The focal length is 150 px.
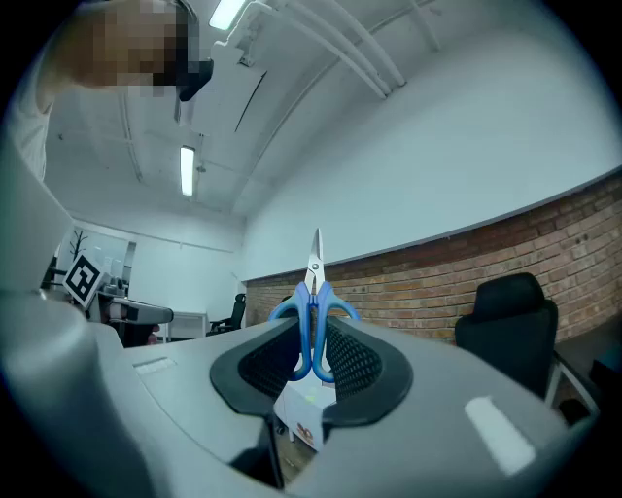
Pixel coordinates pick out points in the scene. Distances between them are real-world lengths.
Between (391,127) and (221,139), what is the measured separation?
231.0cm

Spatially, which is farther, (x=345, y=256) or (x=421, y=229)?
(x=345, y=256)

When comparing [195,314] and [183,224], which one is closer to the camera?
[195,314]

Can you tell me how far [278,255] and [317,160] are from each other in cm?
126.1

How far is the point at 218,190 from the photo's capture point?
2.813 metres

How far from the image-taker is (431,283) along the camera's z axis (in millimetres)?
678

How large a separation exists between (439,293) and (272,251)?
1.898 metres

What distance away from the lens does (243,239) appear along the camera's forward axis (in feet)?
12.043

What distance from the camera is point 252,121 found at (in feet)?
5.161

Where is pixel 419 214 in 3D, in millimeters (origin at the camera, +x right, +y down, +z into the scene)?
(591, -169, 682)

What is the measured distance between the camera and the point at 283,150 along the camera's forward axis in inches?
77.27

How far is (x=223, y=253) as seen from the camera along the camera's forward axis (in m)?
3.273

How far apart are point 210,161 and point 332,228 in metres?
2.545

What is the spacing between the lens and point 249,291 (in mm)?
3064

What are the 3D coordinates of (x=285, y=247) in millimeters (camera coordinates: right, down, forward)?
(-312, 25, 1768)

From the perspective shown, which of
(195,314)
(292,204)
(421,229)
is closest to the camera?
(421,229)

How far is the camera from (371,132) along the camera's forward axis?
1.011 m
